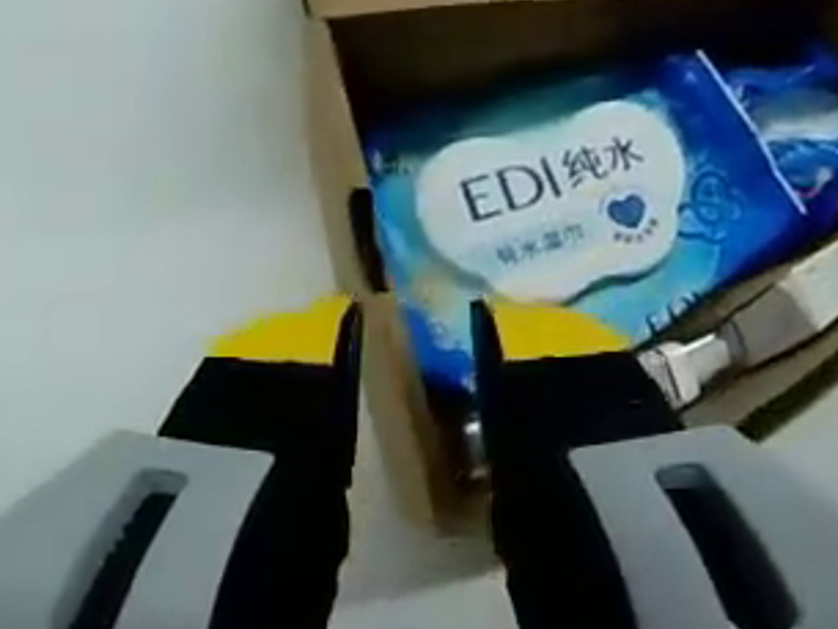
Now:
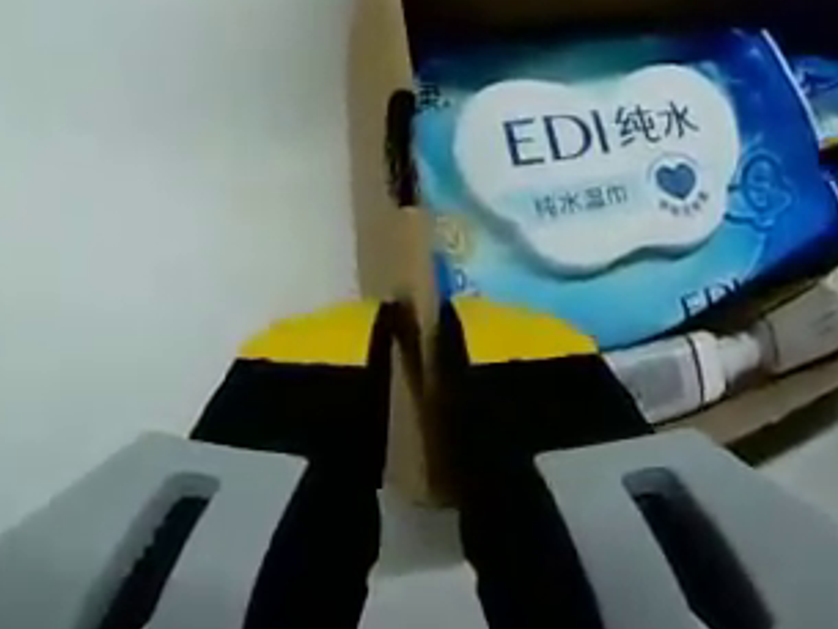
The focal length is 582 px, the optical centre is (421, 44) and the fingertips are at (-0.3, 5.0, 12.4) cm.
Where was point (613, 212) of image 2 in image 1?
[570, 250]
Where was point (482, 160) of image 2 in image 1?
[443, 220]
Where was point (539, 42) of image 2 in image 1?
[484, 99]
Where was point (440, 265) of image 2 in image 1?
[416, 317]
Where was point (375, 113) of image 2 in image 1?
[339, 205]
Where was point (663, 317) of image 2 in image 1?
[631, 336]
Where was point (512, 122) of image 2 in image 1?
[467, 180]
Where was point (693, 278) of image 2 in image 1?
[654, 297]
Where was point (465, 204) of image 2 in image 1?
[434, 260]
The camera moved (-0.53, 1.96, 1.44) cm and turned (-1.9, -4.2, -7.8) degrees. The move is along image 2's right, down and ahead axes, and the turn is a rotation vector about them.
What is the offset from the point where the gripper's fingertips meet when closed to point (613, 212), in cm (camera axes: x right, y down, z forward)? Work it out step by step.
In image 1: (570, 250)
Lens distortion: too large to triangulate
Estimated depth ≈ 18.0 cm
Right of the camera ≈ 6.4 cm
Down from the camera ≈ 5.6 cm
From the fingertips = (right, down, depth) - fingertips = (6.4, 5.6, 18.0) - (-0.3, 5.0, 12.4) = (6.7, 0.6, 5.6) cm
Between the fingers? no
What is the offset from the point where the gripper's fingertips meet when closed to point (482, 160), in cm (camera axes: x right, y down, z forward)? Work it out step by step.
In image 1: (443, 220)
Lens distortion: too large to triangulate
Estimated depth ≈ 18.9 cm
Right of the camera = (x - centre x) · depth / focal length = (482 - 421) · 18.9 / 582 = 2.0 cm
Down from the camera = (y - centre y) · depth / focal length = (160 - 44) · 18.9 / 582 = 3.8 cm
From the fingertips = (right, down, depth) - fingertips = (2.0, 3.8, 18.9) - (-0.3, 5.0, 12.4) = (2.3, -1.2, 6.5) cm
Between the fingers? no
